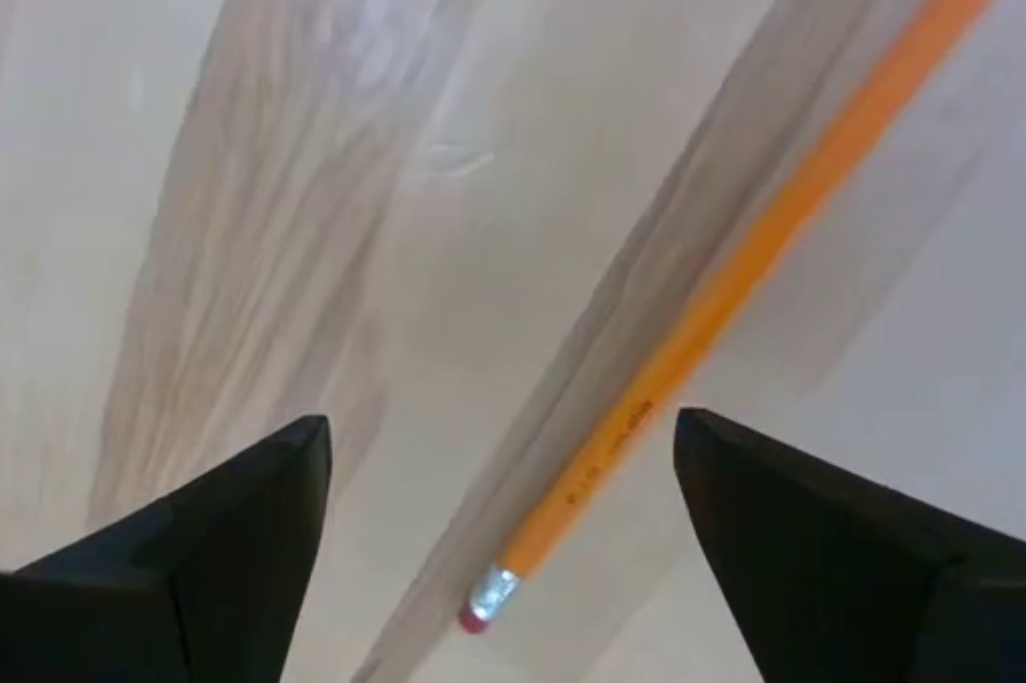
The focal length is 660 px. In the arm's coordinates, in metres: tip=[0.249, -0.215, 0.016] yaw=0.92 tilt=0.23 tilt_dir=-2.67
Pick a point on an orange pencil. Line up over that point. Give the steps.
Orange pencil: at (823, 176)
Where the gripper would land: (513, 390)
Gap right in the picture ≈ 0.051 m
Gap up in the picture ≈ 0.043 m
Picture right, in the arm's axes = (cos(yaw), sin(yaw)) = (cos(0.92), sin(0.92)) = (0.606, 0.796)
Picture up, in the arm's axes = (-sin(yaw), cos(yaw)) = (-0.796, 0.606)
Move = gap right · picture right + gap up · picture up = 0.051 · (0.606, 0.796) + 0.043 · (-0.796, 0.606) = (-0.003, 0.067) m
Goal = tip + move = (0.249, -0.215) + (-0.003, 0.067) = (0.246, -0.148) m
Distance to move = √((-0.003)² + 0.067²) = 0.067 m
Lined up before moving (within 0.02 m)? 0.067 ≥ 0.02, so no
